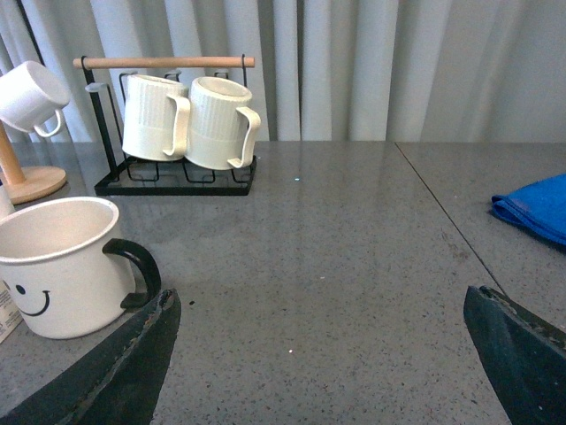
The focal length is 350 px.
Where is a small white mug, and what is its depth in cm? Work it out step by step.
Position in the image: (34, 96)
Edges: (26, 131), (40, 63)
Span in the image = √((40 − 26)² + (131 − 63)²) = 69 px
True span ≈ 9.3 cm
Distance from the camera = focal length × true span ÷ span in the image = 350 × 9.3 ÷ 69 = 47.2 cm
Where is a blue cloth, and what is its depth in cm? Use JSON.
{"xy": [535, 207], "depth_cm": 40.3}
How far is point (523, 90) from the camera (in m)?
0.659
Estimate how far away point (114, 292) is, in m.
0.293
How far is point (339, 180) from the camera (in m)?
0.541
